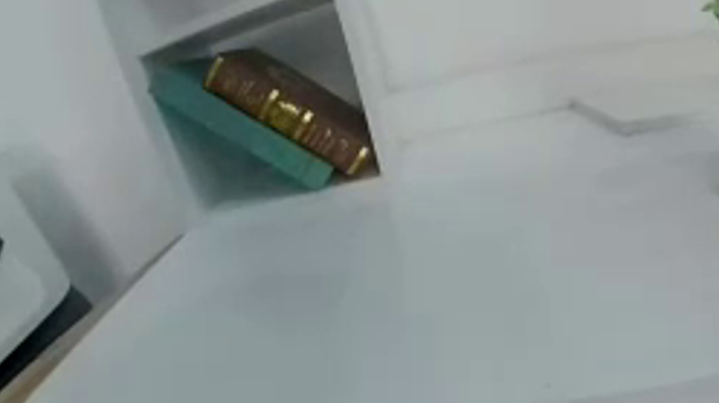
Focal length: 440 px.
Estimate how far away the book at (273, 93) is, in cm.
52.7
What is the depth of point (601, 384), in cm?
18.7
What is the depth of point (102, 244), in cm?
96.6
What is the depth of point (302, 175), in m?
0.527
